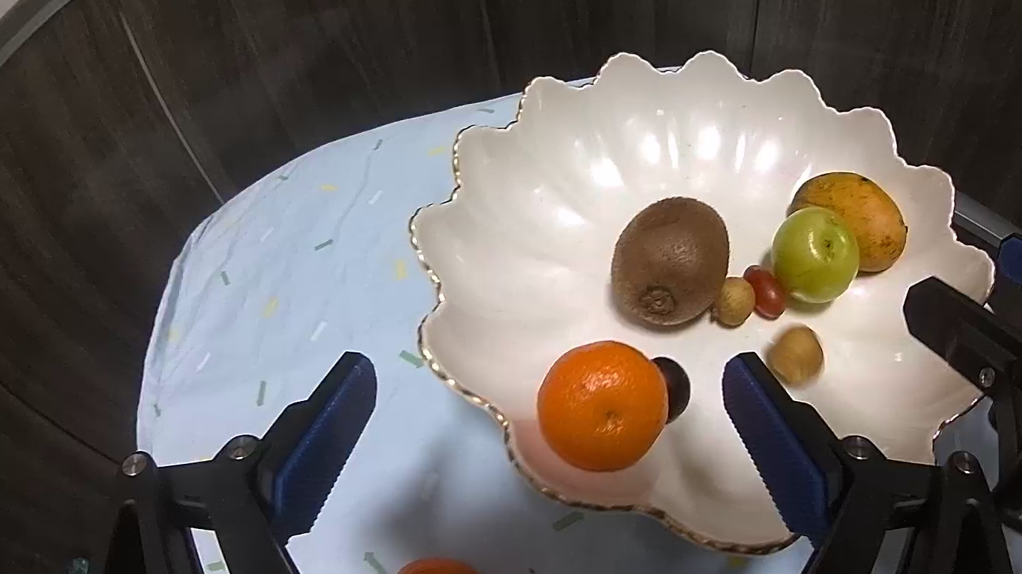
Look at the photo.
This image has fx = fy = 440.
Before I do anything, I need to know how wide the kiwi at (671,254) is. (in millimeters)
54 millimeters.
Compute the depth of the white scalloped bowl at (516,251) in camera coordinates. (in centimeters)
23.7 centimeters.
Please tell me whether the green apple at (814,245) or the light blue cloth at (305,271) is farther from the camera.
The light blue cloth.
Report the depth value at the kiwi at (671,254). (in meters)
0.183 meters.
